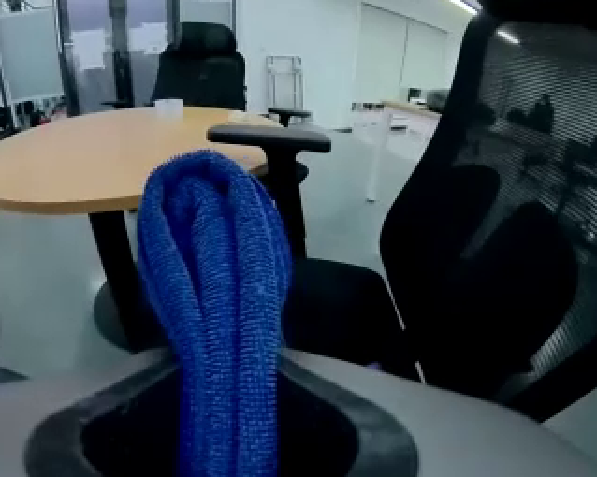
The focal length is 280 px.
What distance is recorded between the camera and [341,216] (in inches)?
82.34

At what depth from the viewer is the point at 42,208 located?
337 millimetres

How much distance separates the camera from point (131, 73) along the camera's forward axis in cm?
320.2

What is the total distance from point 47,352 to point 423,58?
7966 millimetres

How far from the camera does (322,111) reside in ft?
16.407

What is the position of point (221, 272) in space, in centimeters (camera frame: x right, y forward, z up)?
(-2.5, 9.0, -1.1)

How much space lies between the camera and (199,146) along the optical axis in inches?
25.15

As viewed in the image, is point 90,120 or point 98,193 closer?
point 98,193

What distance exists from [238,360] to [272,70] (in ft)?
15.867

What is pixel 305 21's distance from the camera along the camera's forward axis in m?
3.945

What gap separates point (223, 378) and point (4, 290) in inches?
71.03

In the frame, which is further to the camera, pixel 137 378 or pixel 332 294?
pixel 332 294

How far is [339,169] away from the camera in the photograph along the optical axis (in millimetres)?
2982

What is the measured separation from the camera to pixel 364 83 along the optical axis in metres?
5.367

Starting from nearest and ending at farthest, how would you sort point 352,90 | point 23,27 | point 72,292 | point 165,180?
point 165,180
point 72,292
point 23,27
point 352,90

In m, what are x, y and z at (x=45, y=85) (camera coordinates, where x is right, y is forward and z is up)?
(-3.408, 2.549, 2.120)

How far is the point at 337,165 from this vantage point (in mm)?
3077

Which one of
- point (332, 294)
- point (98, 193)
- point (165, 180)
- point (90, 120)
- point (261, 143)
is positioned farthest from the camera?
point (90, 120)

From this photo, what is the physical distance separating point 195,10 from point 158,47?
2.752ft

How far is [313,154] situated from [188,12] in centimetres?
291.4

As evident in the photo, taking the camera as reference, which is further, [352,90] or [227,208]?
[352,90]

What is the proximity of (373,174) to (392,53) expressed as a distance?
493.8 cm

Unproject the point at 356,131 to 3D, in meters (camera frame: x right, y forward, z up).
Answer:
(1.112, 5.041, 1.915)
